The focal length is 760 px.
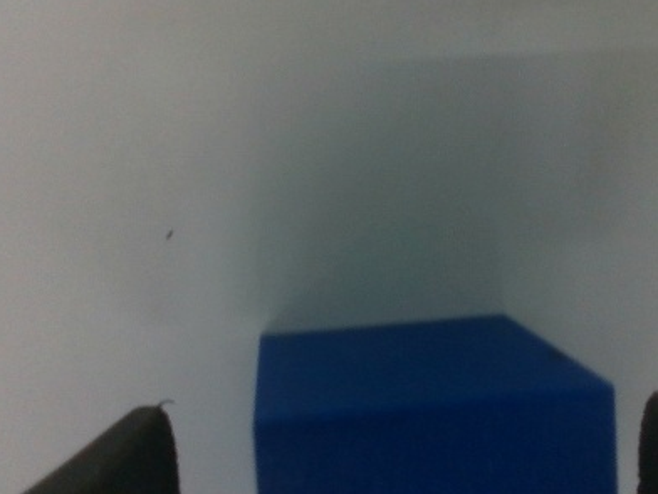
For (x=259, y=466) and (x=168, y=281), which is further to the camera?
(x=168, y=281)

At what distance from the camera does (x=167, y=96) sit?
15.0 cm

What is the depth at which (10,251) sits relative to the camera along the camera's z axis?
0.492ft

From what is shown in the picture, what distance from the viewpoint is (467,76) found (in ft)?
0.508

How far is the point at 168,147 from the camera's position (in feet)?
0.495

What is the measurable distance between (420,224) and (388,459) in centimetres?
5.8

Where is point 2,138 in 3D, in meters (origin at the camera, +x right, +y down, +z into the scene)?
(-0.061, -0.020, 0.148)

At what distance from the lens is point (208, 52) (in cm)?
15.0

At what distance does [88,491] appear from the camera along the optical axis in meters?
0.092

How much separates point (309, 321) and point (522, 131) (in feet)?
0.194

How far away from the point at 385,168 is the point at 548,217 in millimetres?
37

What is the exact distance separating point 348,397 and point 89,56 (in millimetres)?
82

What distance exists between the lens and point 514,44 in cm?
15.5

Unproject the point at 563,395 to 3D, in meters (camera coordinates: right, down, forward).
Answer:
(0.037, 0.023, 0.117)

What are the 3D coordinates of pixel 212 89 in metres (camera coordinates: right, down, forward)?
(-0.023, -0.030, 0.151)

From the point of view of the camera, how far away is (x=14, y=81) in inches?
5.81

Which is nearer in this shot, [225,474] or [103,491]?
[103,491]

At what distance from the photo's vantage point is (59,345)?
152 mm

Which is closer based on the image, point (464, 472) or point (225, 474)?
point (464, 472)

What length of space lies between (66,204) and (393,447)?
0.264 ft
